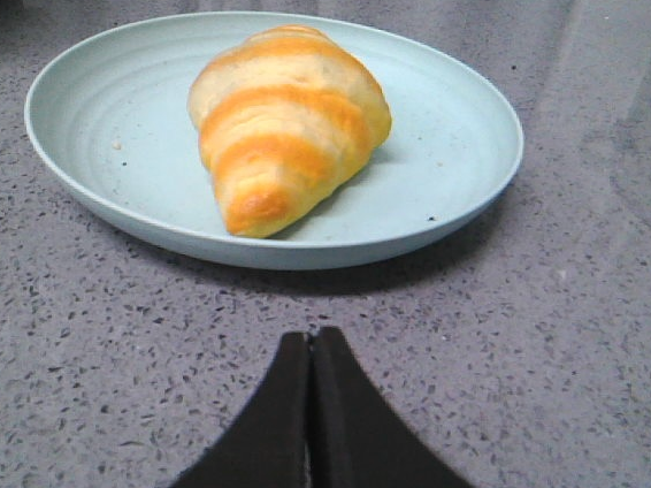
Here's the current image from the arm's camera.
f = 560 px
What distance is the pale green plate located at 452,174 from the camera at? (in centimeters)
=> 24.7 centimeters.
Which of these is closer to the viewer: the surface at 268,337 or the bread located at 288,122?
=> The surface at 268,337.
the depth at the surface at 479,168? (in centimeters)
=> 24.4 centimeters.
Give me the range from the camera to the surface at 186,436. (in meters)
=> 0.146 meters.
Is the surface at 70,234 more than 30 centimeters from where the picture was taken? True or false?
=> False.
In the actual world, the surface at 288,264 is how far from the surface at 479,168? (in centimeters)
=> 11.1 centimeters.
